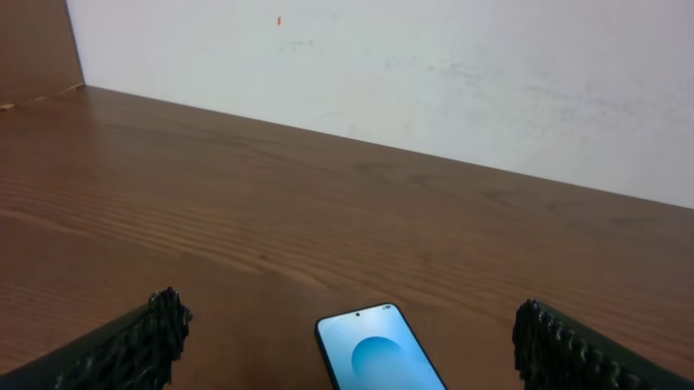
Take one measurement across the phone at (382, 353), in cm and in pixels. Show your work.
Real span: about 7.4 cm
Edge pixels: (326, 367), (419, 344)
Span in the image = sqrt((419 - 326)^2 + (367 - 344)^2) = 96 px
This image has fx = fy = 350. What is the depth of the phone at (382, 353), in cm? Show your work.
Depth = focal length * real span / span in the image = 350 * 7.4 / 96 = 27.0 cm
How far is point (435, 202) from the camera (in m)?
0.48
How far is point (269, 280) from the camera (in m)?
0.32
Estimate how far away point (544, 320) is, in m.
0.08
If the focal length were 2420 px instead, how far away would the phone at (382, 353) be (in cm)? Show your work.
Depth = focal length * real span / span in the image = 2420 * 7.4 / 96 = 186.5 cm
